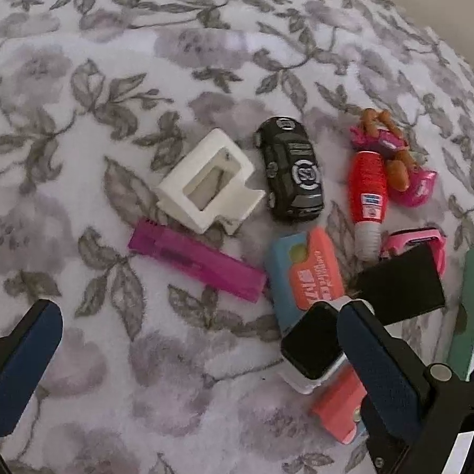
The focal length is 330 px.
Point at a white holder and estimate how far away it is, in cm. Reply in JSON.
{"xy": [210, 180], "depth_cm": 18.0}
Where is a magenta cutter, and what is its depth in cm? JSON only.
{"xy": [197, 259], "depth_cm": 17.7}
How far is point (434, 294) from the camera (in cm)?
14.8
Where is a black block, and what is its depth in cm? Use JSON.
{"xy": [401, 283], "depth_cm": 15.9}
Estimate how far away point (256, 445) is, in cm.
15.6
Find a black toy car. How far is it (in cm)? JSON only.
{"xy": [290, 169], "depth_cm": 18.4}
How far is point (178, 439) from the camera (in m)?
0.153
